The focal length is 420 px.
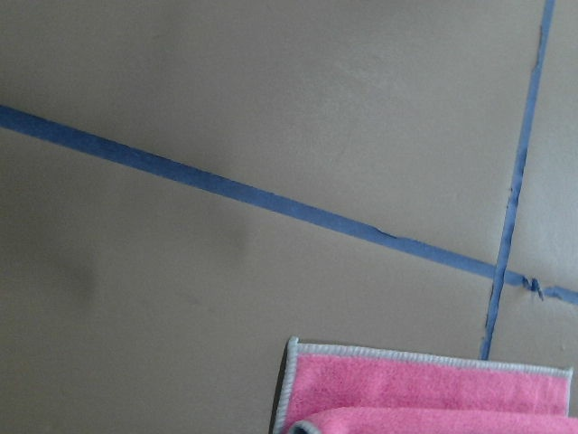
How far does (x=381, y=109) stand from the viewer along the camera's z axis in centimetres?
27.4

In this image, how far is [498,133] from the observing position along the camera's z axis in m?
0.310

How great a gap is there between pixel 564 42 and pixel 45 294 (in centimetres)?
40.8

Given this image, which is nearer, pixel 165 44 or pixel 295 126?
pixel 165 44

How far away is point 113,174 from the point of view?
21.5cm

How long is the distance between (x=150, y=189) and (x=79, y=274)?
0.179 feet

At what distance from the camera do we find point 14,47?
0.200 m

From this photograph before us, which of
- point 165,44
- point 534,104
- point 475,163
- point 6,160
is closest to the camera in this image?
point 6,160

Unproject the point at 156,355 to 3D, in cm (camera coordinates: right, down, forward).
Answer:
(-7.0, 7.2, 22.1)

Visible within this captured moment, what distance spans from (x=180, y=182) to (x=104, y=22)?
0.293 feet

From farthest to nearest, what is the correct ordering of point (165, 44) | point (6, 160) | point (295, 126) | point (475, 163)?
point (475, 163)
point (295, 126)
point (165, 44)
point (6, 160)

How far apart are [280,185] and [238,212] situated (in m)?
0.030

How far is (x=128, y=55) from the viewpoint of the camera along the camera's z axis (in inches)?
8.60

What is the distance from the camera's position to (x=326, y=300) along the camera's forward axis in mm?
257

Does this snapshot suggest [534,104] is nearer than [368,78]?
No

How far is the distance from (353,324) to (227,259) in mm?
91

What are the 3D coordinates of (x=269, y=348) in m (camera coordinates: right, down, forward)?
(-0.012, 0.075, 0.244)

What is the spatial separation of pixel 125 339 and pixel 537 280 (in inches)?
11.64

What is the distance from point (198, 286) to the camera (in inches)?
9.05

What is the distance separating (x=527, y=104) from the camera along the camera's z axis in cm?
32.1

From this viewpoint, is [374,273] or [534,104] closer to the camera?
[374,273]

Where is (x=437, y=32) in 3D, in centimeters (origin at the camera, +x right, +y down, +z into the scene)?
(10.2, -13.0, 29.0)

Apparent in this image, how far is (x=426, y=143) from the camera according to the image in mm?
286
